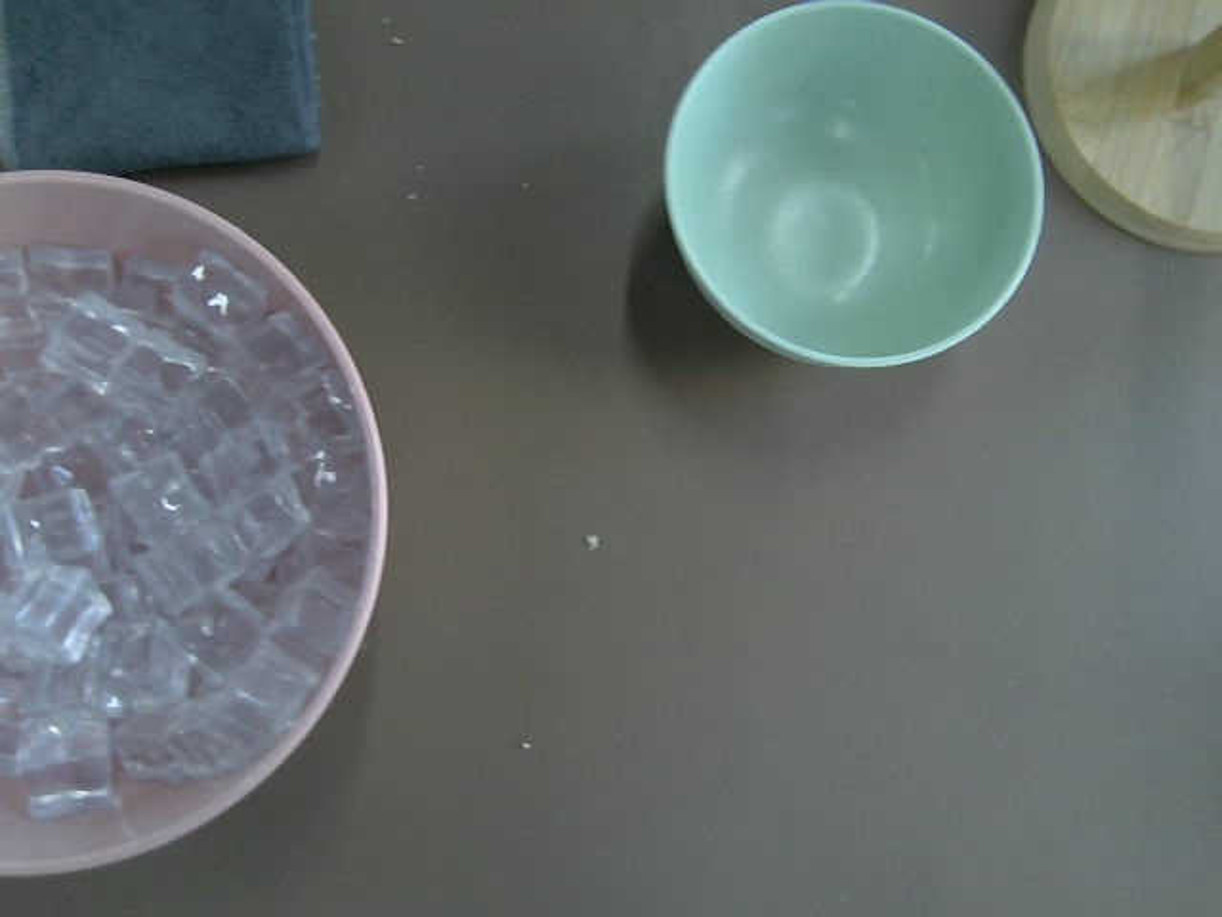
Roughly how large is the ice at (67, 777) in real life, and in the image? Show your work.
True span ≈ 3.1 cm
Edge pixels: (60, 715), (71, 812)
Apparent span = √((71 - 60)² + (812 - 715)²) = 98 px
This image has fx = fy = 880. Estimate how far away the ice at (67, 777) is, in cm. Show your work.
Distance = focal length × true span / apparent span = 880 × 3.1 / 98 = 27.8 cm
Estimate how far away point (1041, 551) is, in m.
0.357
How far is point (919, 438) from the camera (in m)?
0.360
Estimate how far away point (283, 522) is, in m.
0.289
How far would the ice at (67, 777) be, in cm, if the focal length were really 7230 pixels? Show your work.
Distance = focal length × true span / apparent span = 7230 × 3.1 / 98 = 228.7 cm
